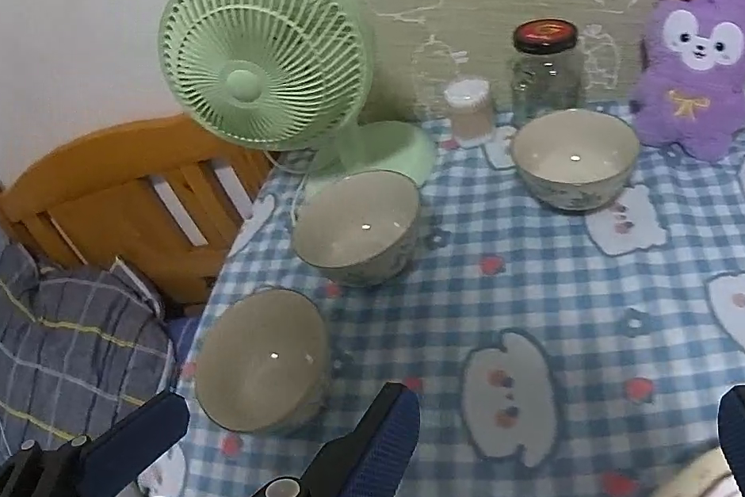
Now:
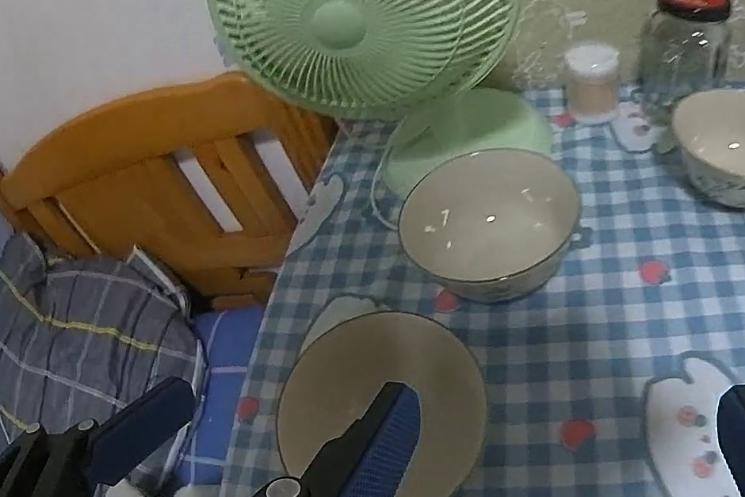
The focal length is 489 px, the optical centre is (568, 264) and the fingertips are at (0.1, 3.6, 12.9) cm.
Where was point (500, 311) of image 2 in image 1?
[371, 297]
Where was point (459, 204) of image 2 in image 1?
[340, 216]
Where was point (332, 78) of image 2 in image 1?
[242, 123]
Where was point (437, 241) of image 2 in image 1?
[323, 243]
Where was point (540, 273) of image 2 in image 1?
[385, 265]
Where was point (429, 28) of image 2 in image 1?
[302, 85]
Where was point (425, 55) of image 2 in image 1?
[301, 105]
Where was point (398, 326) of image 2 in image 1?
[277, 303]
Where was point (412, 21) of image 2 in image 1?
[290, 81]
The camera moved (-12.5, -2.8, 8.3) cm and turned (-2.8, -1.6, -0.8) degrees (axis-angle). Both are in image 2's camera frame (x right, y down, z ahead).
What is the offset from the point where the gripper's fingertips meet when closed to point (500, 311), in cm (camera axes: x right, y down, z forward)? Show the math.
In image 1: (371, 297)
Lens distortion: too large to triangulate
Estimated depth: about 36.2 cm
Right of the camera = (x - centre x) * depth / focal length = (500 - 568) * 36.2 / 489 = -5.0 cm
Down from the camera = (y - centre y) * depth / focal length = (311 - 264) * 36.2 / 489 = 3.5 cm
From the fingertips = (right, down, depth) - fingertips = (-5.0, 3.5, 36.2) - (0.1, 3.6, 12.9) = (-5.1, -0.1, 23.3) cm
Between the fingers? no
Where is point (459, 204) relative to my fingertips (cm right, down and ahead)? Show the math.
In image 1: (340, 216)
Lens distortion: too large to triangulate
Estimated depth: about 36.7 cm
Right of the camera: about -8.4 cm
Down from the camera: about -4.6 cm
From the fingertips = (right, down, depth) - fingertips = (-8.4, -4.6, 36.7) - (0.1, 3.6, 12.9) = (-8.5, -8.2, 23.8) cm
Between the fingers? no
